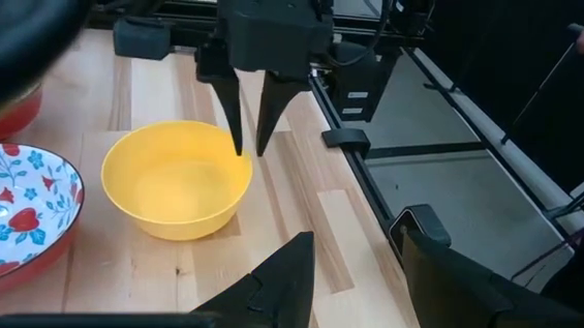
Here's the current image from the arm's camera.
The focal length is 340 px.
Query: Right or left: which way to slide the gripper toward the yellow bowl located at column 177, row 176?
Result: In this image, the yellow bowl sits on the gripper's left.
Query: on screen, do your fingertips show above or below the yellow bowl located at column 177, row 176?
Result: In the image, the fingertips are below the yellow bowl located at column 177, row 176.
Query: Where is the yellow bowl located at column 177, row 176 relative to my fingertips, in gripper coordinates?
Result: The fingertips will meet the yellow bowl located at column 177, row 176 after a gripper-frame move of 164 millimeters left, 45 millimeters down and 218 millimeters forward.
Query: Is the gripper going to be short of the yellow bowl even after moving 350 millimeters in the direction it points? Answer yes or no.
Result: No.
